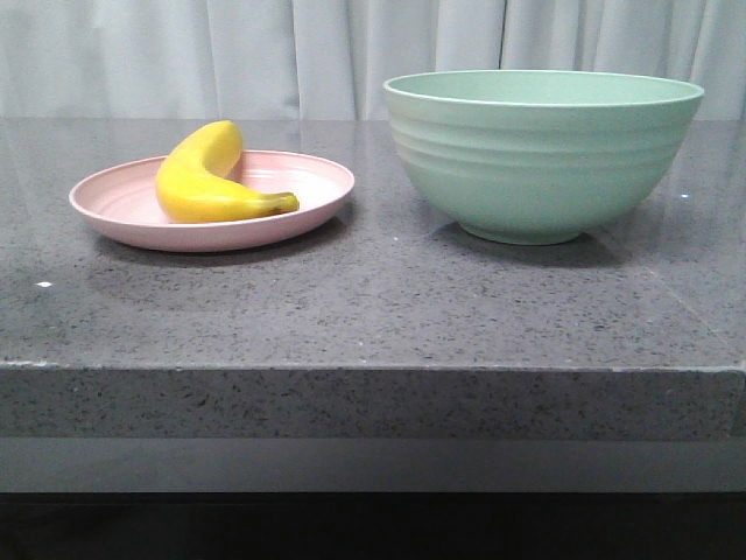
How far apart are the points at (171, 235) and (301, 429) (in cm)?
14.3
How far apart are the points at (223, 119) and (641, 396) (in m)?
0.734
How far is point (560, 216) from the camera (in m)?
0.329
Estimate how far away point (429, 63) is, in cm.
82.5
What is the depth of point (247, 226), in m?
0.338
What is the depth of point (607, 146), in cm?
30.2
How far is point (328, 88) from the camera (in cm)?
81.4
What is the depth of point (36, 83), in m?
0.822
